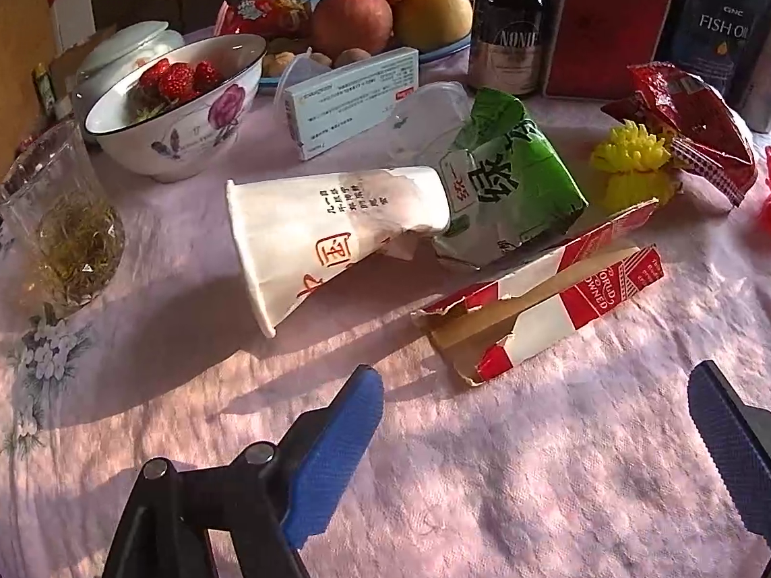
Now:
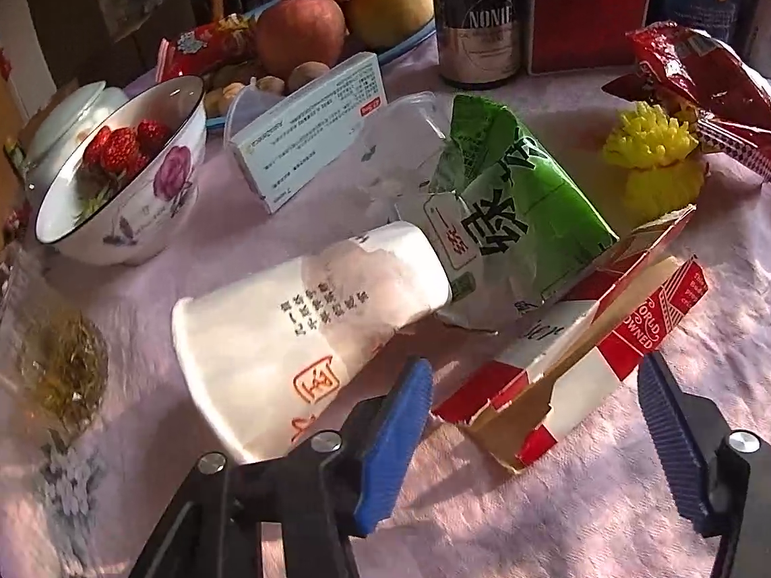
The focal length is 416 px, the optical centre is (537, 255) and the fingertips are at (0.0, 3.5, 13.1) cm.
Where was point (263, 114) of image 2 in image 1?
[316, 77]
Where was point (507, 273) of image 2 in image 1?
[496, 218]
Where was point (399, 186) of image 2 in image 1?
[419, 153]
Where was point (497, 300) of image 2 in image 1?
[484, 239]
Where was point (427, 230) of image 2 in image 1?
[440, 175]
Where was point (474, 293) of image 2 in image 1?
[466, 231]
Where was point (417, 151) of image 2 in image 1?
[440, 128]
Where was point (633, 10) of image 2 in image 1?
[642, 52]
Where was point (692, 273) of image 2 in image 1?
[650, 258]
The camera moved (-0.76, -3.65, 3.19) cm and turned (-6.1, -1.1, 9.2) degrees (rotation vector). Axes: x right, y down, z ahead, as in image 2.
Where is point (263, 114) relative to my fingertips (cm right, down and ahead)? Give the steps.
Same point in image 1: (316, 77)
Lens distortion: large, but it has little effect on this depth
Corrected for the turn = (316, 77) rotated by (6.1, 1.1, -9.2) degrees = (286, 64)
Disparity in y = 64 - 114 = -50 px
Pixels from centre = 64 - 255 = -191 px
Depth = (focal length * move down - pixels from centre * move ahead) / disparity = (416 * (-3.65) - (-191) * 3.19) / (-50) = (-1518.4 - (-609.29)) / (-50) = -909.11 / (-50) = 18.2 cm
Right of the camera: about -14.9 cm
Down from the camera: about -7.7 cm
Offset = (right, down, depth) - fingertips = (-14.9, -7.7, 18.2) - (0.0, 3.5, 13.1) = (-14.9, -11.2, 5.1) cm
Would the fingertips close on that exact spot? no
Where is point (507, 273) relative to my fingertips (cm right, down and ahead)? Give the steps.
Same point in image 1: (496, 218)
Lens distortion: small
Corrected for the turn = (496, 218) rotated by (6.1, 1.1, -9.2) degrees = (494, 180)
Disparity in y = 180 - 273 = -93 px
Pixels from centre = 180 - 255 = -75 px
Depth = (focal length * move down - pixels from centre * move ahead) / disparity = (416 * (-3.65) - (-75) * 3.19) / (-93) = (-1518.4 - (-239.25)) / (-93) = -1279.15 / (-93) = 13.8 cm
Right of the camera = (x - centre x) * depth / focal length = (507 - 537) * 13.8 / 416 = -1.0 cm
Down from the camera = (y - centre y) * depth / focal length = (273 - 255) * 13.8 / 416 = 0.6 cm
Offset = (right, down, depth) - fingertips = (-1.0, 0.6, 13.8) - (0.0, 3.5, 13.1) = (-1.0, -2.9, 0.7) cm
Would the fingertips close on that exact spot? no
